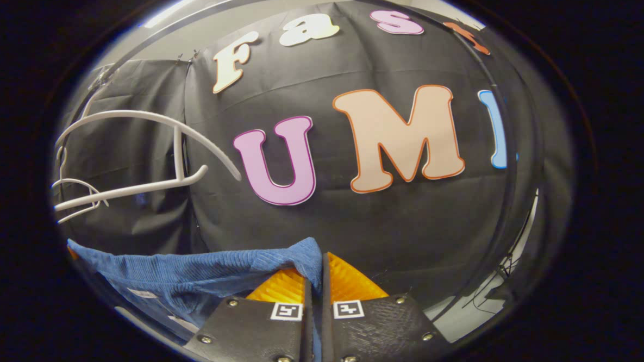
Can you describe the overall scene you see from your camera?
A wide, round fisheye view shows a black cloth backdrop decorated with large colorful letters. A white curved rack or hanger-like frame is on the left, and blue fabric lies across the lower left. Black and orange gripper fingers with square printed markers come up from the bottom edge.
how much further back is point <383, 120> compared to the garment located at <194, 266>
Estimated 32.5 cm.
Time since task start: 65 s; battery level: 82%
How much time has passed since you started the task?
65 seconds have passed since I started the task.
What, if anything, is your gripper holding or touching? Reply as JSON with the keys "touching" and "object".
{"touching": true, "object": "blue ribbed fabric"}
